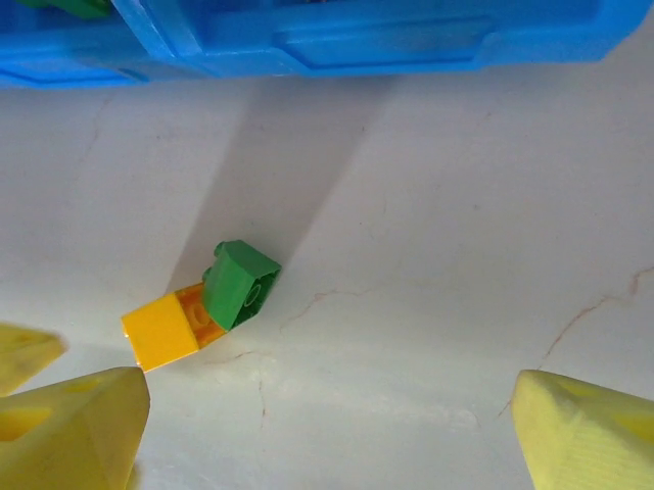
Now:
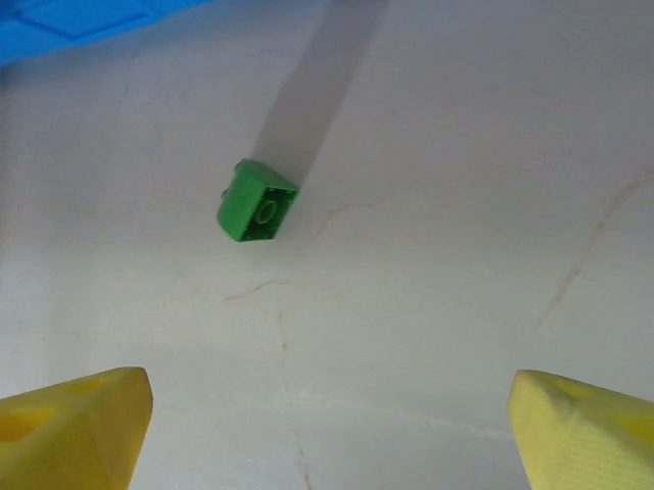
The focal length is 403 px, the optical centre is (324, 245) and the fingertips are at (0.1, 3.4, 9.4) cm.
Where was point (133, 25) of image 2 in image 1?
[110, 82]
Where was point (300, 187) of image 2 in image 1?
[284, 267]
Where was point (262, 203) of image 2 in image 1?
[251, 289]
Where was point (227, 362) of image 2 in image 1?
[203, 422]
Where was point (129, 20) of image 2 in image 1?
[107, 79]
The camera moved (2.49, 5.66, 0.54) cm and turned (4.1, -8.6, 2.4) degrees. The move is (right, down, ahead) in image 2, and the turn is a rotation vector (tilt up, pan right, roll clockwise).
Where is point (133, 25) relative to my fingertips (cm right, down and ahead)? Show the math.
Same point in image 1: (110, 82)
Lens distortion: small
Corrected for the turn = (110, 82) rotated by (-4.1, 8.6, -2.4) degrees = (181, 131)
Parallax in y = 131 − 25 = 106 px
Pixels from centre = 131 − 245 = -114 px
Depth = (focal length × move down − pixels from centre × move ahead) ÷ parallax = (403 × 5.66 − (-114) × 0.54) ÷ 106 = (2280.98 − (-61.56)) ÷ 106 = 2342.54 ÷ 106 = 22.1 cm
Right of the camera ≈ -10.7 cm
Down from the camera ≈ -12.3 cm
Offset = (right, down, depth) − fingertips = (-10.7, -12.3, 22.1) − (0.1, 3.4, 9.4) = (-10.8, -15.7, 12.7) cm
If I closed now, would that point be between the fingertips? no
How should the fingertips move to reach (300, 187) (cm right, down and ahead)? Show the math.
Same point in image 1: (284, 267)
Lens distortion: small
Corrected for the turn = (284, 267) rotated by (-4.1, 8.6, -2.4) degrees = (346, 296)
Parallax in y = 296 − 187 = 109 px
Pixels from centre = 296 − 245 = 51 px
Depth = (focal length × move down − pixels from centre × move ahead) ÷ parallax = (403 × 5.66 − 51 × 0.54) ÷ 109 = (2280.98 − 27.54) ÷ 109 = 2253.44 ÷ 109 = 20.7 cm
Right of the camera = (x − centre x) × depth ÷ focal length = (300 − 324) × 20.7 ÷ 403 = -1.2 cm
Down from the camera = (y − centre y) × depth ÷ focal length = (187 − 245) × 20.7 ÷ 403 = -3.0 cm
Offset = (right, down, depth) − fingertips = (-1.2, -3.0, 20.7) − (0.1, 3.4, 9.4) = (-1.3, -6.4, 11.3) cm
If I closed now, would that point be between the fingertips? no
